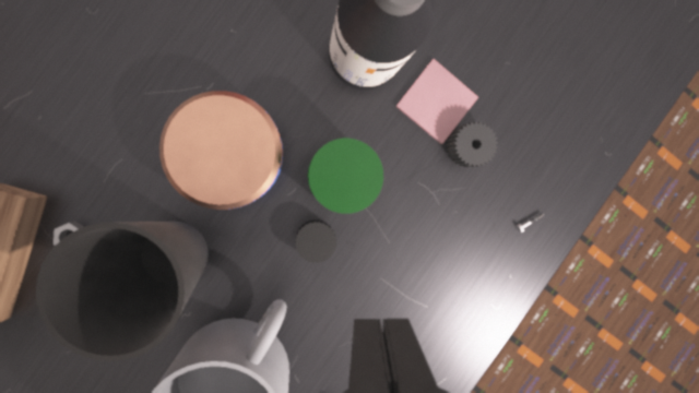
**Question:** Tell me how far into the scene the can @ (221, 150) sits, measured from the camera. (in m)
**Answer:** 0.301 metres

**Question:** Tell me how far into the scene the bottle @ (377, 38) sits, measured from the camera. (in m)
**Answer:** 0.239 metres

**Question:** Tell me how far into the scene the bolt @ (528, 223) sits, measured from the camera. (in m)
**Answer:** 0.361 metres

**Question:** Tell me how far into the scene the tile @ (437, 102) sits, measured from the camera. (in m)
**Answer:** 0.348 metres

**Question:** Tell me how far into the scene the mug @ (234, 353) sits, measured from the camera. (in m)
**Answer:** 0.279 metres

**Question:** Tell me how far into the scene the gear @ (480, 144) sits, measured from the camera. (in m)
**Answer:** 0.339 metres

